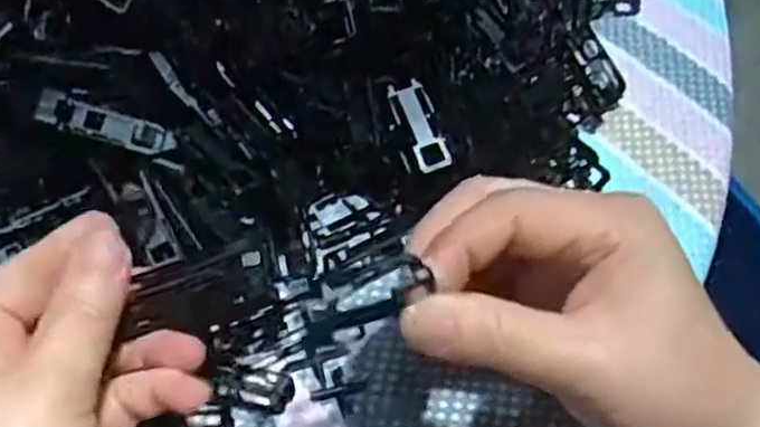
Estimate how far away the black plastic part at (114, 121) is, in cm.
30.3
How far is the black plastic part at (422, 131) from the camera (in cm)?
32.0
